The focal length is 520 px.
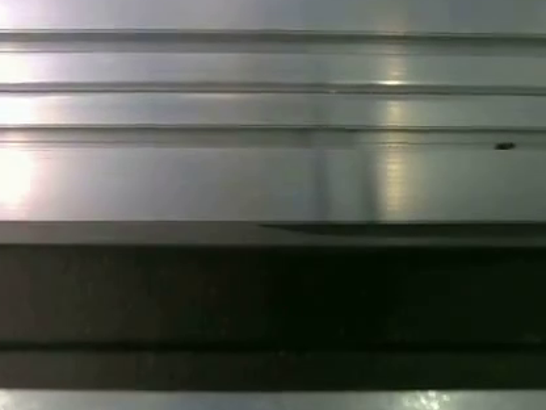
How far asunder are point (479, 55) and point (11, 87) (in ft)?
0.665

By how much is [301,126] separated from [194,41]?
0.058m

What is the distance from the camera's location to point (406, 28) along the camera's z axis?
228 millimetres

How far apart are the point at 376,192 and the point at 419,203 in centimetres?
2.0

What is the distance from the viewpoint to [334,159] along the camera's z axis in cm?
23.4

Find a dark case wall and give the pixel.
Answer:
(219, 296)

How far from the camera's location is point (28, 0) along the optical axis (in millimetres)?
207

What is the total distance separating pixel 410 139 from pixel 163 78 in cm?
11.1

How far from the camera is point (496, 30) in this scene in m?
0.232

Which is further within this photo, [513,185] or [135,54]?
[513,185]

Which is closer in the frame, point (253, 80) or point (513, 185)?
point (253, 80)

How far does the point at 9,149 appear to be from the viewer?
0.702 feet

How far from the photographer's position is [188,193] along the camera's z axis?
226mm

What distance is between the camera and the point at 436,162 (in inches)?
9.37

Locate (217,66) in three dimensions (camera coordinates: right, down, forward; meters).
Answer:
(-0.024, -0.059, 0.220)

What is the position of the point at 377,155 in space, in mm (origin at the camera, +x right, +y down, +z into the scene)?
(45, -22, 236)

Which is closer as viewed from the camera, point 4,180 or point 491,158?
point 4,180

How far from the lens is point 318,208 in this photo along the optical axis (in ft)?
0.767
